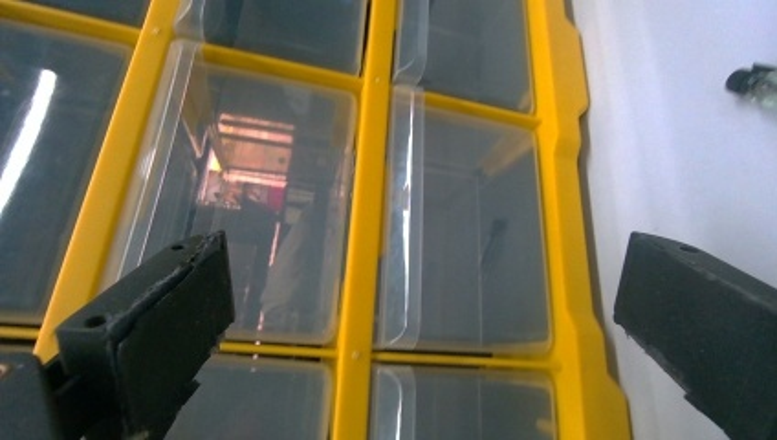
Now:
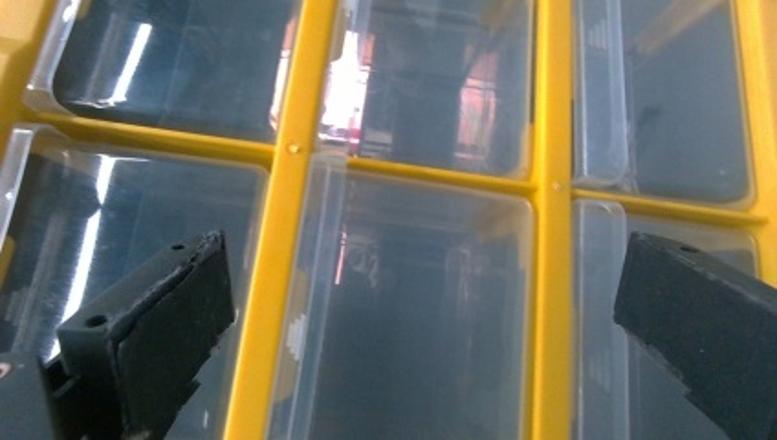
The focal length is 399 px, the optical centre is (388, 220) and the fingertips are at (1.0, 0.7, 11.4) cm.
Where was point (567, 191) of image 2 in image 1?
[366, 356]
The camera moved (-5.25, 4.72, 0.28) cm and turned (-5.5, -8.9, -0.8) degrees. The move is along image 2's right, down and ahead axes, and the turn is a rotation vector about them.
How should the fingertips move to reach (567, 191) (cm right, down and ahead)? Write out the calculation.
In image 1: (366, 356)
Lens distortion: small
Without the rotation = (366, 356) rotated by (5.5, 8.9, 0.8) degrees = (426, 315)
Shift in x = 426 − 567 = -141 px
Pixels from centre = 426 − 388 = 38 px
Depth = (focal length × move right − pixels from centre × move ahead) / shift = (399 × (-5.25) − 38 × 0.28) / (-141) = (-2094.75 − 10.64) / (-141) = -2105.39 / (-141) = 14.9 cm
Right of the camera = (x − centre x) × depth / focal length = (567 − 388) × 14.9 / 399 = 6.7 cm
Down from the camera = (y − centre y) × depth / focal length = (191 − 220) × 14.9 / 399 = -1.1 cm
Offset = (right, down, depth) − fingertips = (6.7, -1.1, 14.9) − (1.0, 0.7, 11.4) = (5.7, -1.8, 3.5) cm
Between the fingers? no
